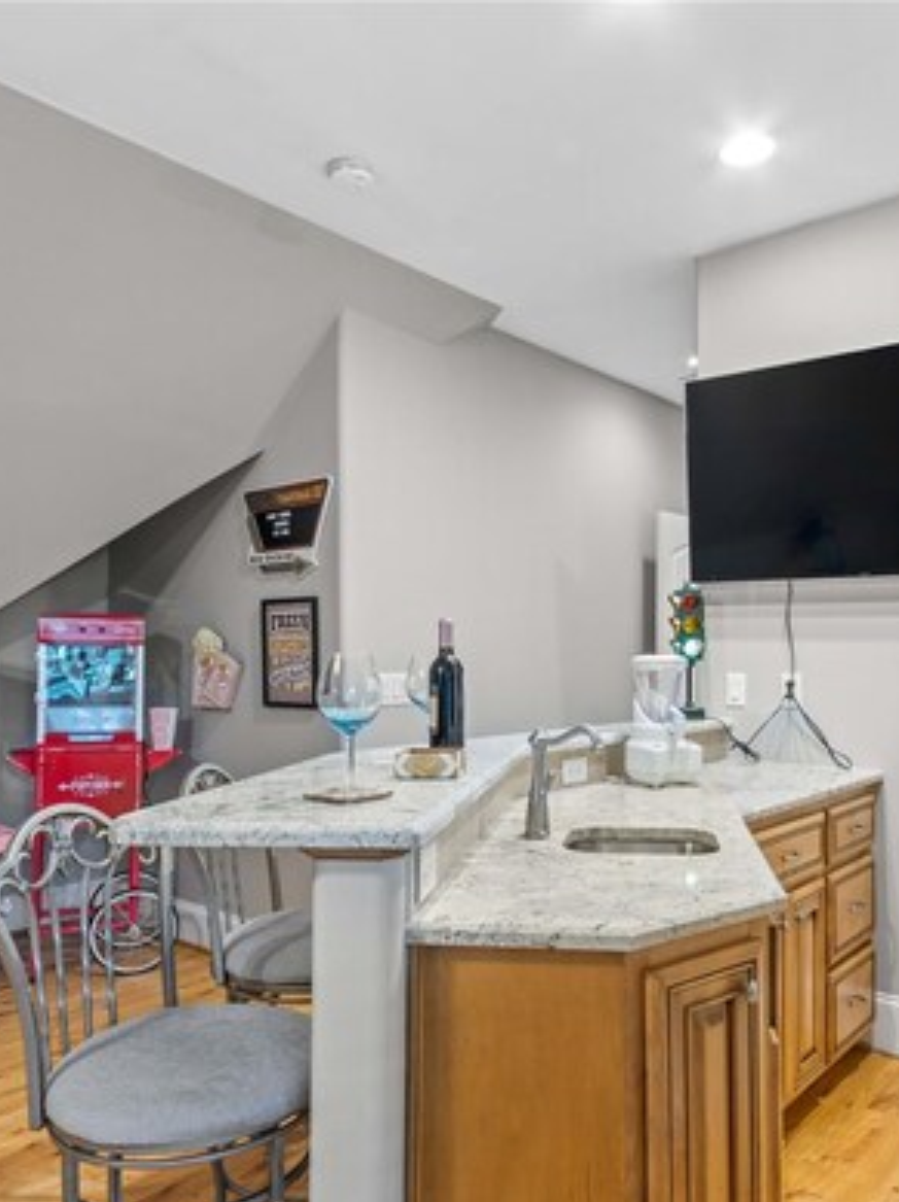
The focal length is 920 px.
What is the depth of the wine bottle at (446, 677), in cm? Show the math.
Endpoints: (446, 619), (445, 749)
Physical span ≈ 29.3 cm
Span in the image = √((446 − 445)² + (749 − 619)²) = 130 px
Distance = focal length × physical span / span in the image = 920 × 29.3 / 130 = 207.4 cm
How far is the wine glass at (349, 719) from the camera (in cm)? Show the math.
Endpoints: (345, 652), (344, 804)
Physical span ≈ 29.0 cm
Span in the image = √((345 − 344)² + (804 − 652)²) = 152 px
Distance = focal length × physical span / span in the image = 920 × 29.0 / 152 = 175.5 cm
